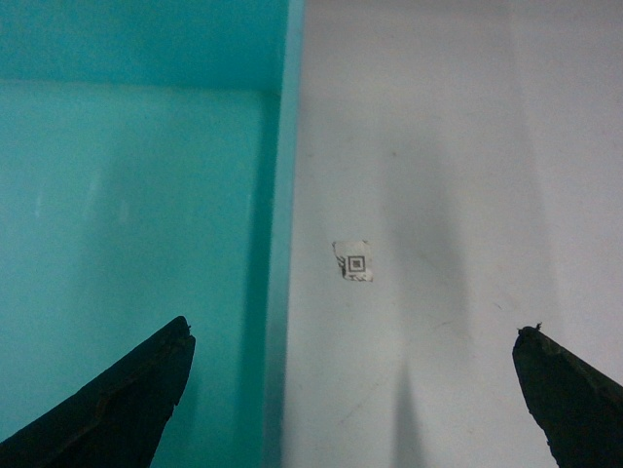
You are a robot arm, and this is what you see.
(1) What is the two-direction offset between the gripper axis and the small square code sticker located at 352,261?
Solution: It's 0.5cm to the right and 2.7cm down in the gripper's frame.
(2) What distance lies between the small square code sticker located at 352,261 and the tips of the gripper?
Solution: About 7.9cm straight-line.
